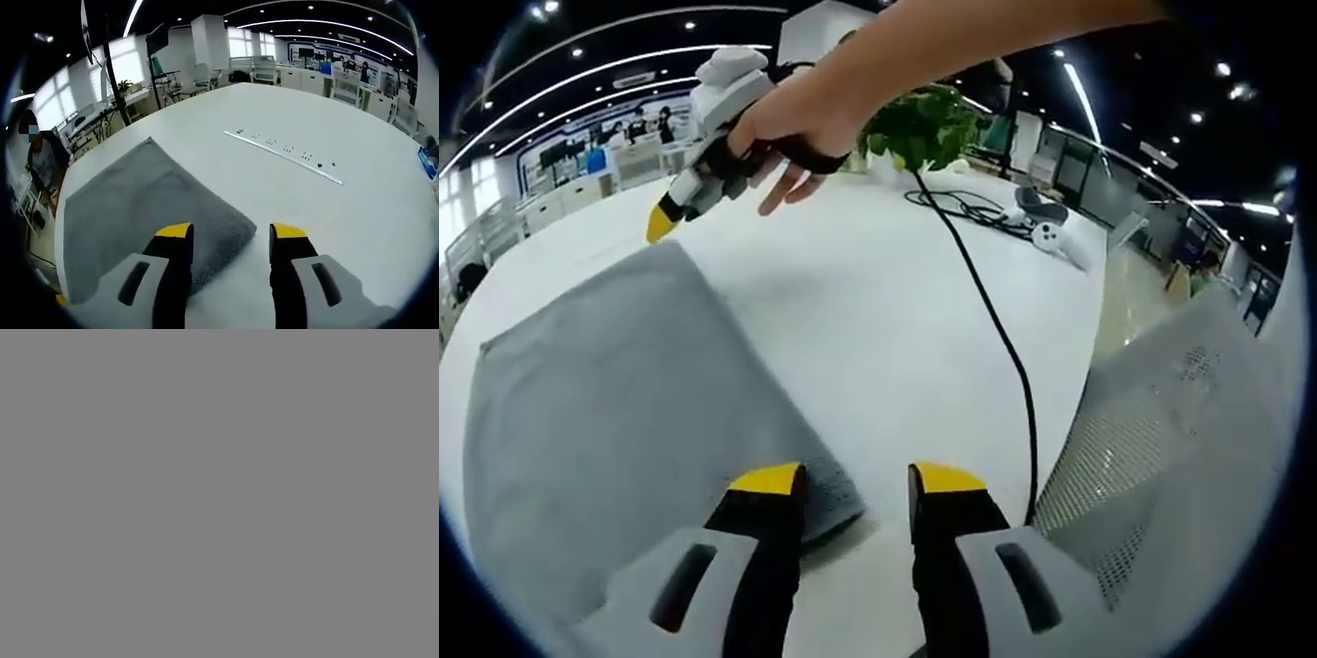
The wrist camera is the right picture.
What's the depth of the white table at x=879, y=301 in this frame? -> approx. 26.8 cm
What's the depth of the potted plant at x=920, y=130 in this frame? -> approx. 53.7 cm
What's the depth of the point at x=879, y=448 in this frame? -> approx. 15.8 cm
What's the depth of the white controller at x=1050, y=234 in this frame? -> approx. 46.7 cm
